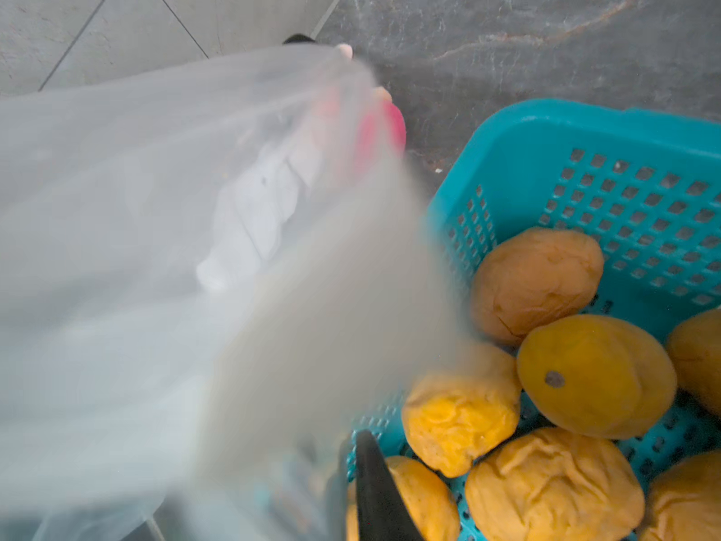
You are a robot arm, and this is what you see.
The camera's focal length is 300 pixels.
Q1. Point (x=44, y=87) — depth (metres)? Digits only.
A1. 0.29

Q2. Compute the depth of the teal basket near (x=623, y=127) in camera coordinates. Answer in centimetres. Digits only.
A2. 16

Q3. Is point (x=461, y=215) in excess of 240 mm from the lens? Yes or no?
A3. no

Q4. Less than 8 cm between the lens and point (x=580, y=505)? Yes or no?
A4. no

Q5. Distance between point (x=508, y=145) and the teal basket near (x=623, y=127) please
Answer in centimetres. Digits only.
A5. 5

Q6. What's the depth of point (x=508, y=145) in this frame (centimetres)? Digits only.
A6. 19

